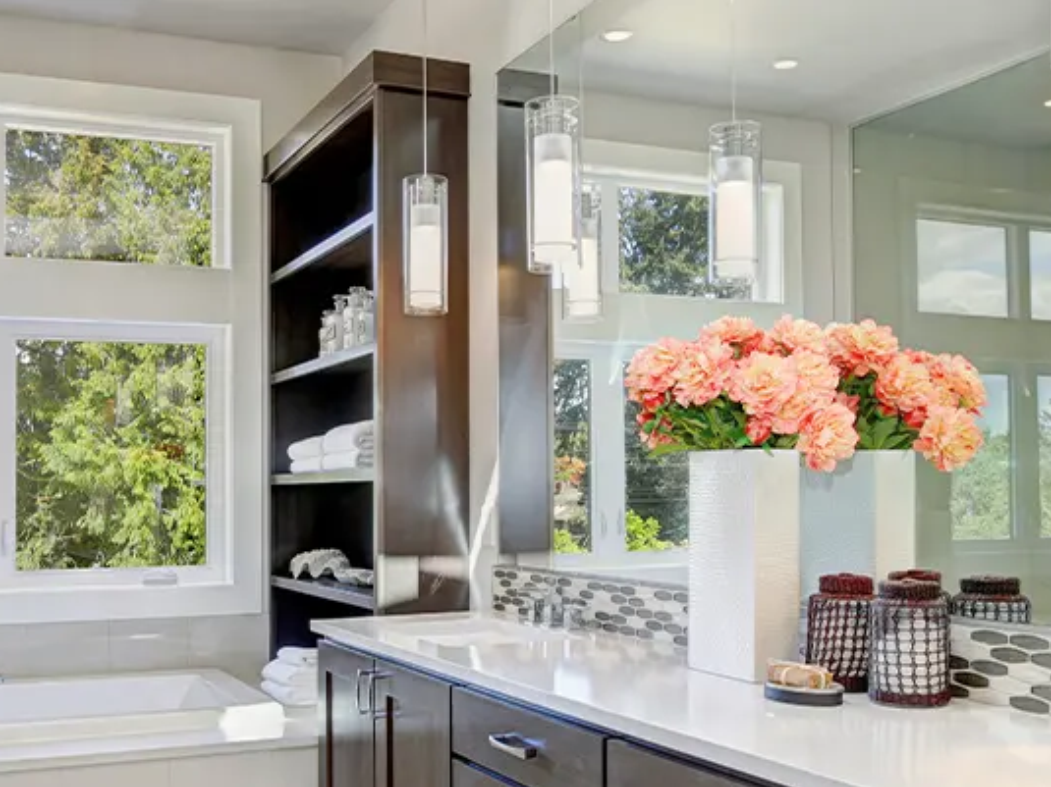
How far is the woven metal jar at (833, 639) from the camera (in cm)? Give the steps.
Opposite edges: (855, 573), (845, 690)
Real span ≈ 18.2 cm
Apparent span = sqrt((855 - 845)^2 + (690 - 573)^2) = 117 px
Focal length ≈ 1250 px
Distance from the camera = focal length * real span / apparent span = 1250 * 18.2 / 117 = 194.4 cm
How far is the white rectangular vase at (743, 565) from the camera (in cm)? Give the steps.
Opposite edges: (745, 449), (743, 681)
Real span ≈ 38.2 cm
Apparent span = sqrt((745 - 743)^2 + (681 - 449)^2) = 232 px
Distance from the camera = focal length * real span / apparent span = 1250 * 38.2 / 232 = 205.8 cm
